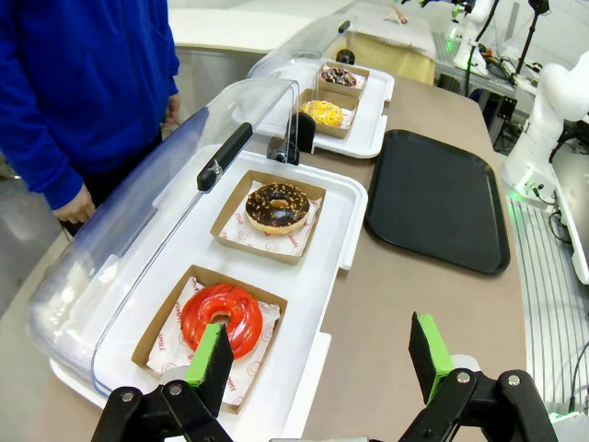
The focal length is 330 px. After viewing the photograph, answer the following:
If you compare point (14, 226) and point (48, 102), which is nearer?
point (48, 102)

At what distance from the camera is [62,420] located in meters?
0.28

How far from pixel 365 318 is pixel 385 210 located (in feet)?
0.67

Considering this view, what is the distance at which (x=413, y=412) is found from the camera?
32.9 centimetres

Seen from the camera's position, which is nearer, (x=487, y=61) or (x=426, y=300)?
(x=426, y=300)

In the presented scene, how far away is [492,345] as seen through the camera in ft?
1.27

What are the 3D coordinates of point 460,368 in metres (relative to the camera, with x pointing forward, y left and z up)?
(0.090, -0.053, -0.045)

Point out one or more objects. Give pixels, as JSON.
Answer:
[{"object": "glossy red-iced ring donut", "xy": [222, 318]}]

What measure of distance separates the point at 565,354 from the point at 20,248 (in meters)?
2.23

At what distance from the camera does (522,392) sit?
0.07 metres

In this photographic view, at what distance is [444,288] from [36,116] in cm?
71.6

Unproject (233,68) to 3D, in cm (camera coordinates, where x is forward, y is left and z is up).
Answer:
(142.1, 28.5, 73.3)

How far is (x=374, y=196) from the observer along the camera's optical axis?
0.56 meters

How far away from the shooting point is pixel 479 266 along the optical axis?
479 mm

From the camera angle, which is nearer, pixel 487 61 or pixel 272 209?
pixel 272 209

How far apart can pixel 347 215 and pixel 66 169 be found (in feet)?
1.71

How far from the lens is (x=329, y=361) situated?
1.206 feet

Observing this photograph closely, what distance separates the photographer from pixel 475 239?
51.9 centimetres
